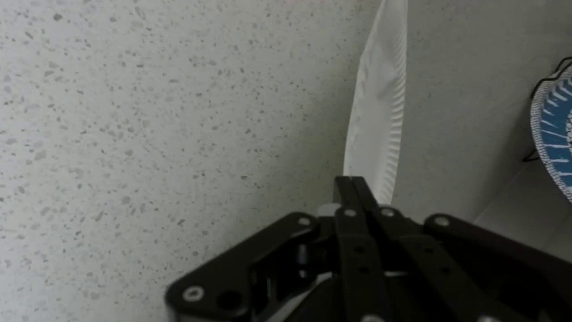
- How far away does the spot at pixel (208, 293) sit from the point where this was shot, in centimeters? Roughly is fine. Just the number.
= 9
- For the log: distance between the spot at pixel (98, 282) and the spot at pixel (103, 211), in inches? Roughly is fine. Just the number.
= 2
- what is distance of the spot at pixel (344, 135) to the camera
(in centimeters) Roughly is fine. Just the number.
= 31
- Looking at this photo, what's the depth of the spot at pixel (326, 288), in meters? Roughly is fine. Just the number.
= 0.09
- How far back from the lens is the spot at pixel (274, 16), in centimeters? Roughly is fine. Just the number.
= 23
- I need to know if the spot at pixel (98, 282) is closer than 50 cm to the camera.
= Yes.
